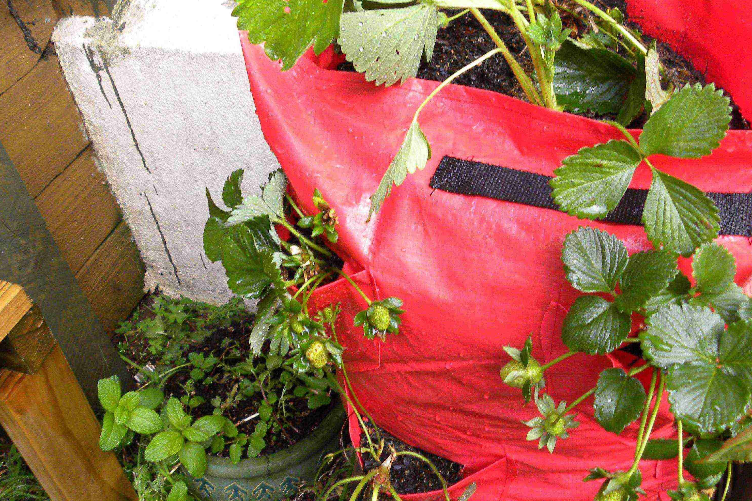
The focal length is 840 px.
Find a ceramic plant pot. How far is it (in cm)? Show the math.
Pixel: (266, 471)
Edge pixels: (201, 500), (344, 421)
Apparent size = sqrt((344 - 201)**2 + (500 - 421)**2) = 163 px
Real size ~ 16.0 cm
Distance = focal length * real size / apparent size = 840 * 16.0 / 163 = 82.5 cm
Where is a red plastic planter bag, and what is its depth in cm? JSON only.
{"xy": [512, 149], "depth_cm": 45.0}
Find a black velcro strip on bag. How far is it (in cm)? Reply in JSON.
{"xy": [542, 193], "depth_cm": 43.9}
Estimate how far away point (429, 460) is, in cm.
56.8
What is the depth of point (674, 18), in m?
0.550
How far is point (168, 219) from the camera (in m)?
0.988
